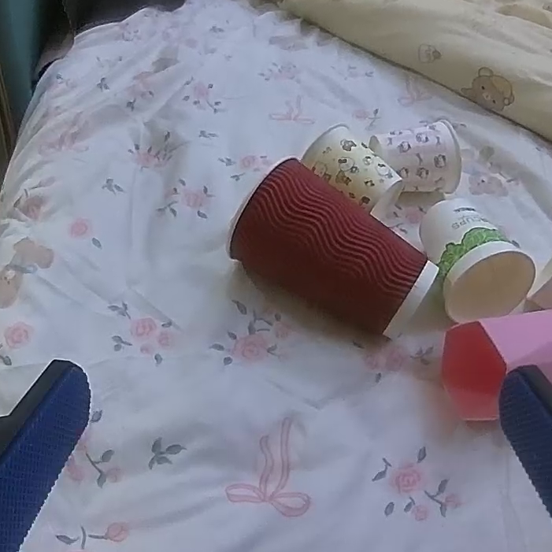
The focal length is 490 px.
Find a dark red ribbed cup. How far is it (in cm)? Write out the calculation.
Pixel: (300, 236)
Edges: (249, 198), (409, 317)
Size in the image = sqrt((409 - 249)^2 + (317 - 198)^2) = 199 px
True size ≈ 12.7 cm
Distance = focal length * true size / size in the image = 490 * 12.7 / 199 = 31.3 cm
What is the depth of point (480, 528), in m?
0.228
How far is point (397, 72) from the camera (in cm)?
61.6
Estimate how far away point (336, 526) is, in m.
0.228
